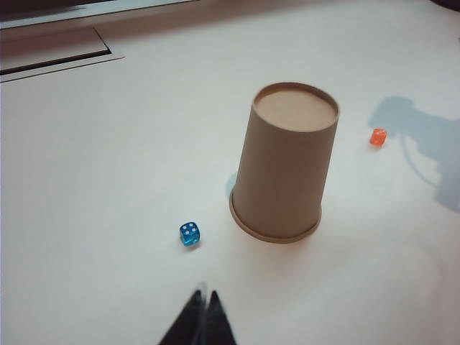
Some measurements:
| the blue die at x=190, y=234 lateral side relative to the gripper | Left. |
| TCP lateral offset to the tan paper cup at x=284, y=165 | Right: 3.7 cm. |
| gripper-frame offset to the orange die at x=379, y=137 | Right: 14.4 cm, down: 4.3 cm, forward: 22.9 cm. |
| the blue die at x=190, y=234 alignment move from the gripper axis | Left: 2.3 cm, down: 6.6 cm. |
